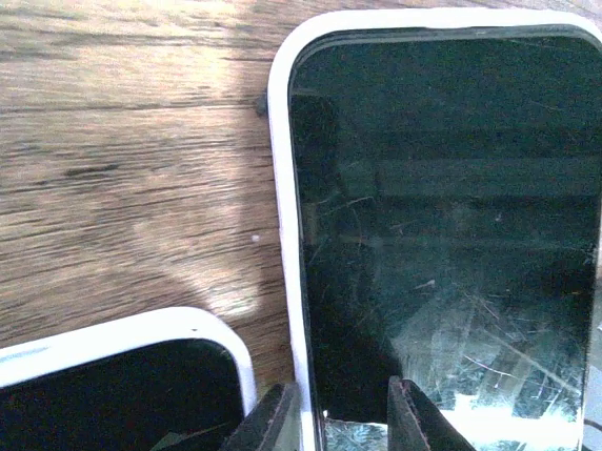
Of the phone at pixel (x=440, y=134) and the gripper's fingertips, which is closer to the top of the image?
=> the phone at pixel (x=440, y=134)
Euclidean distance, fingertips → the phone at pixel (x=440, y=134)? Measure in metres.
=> 0.064
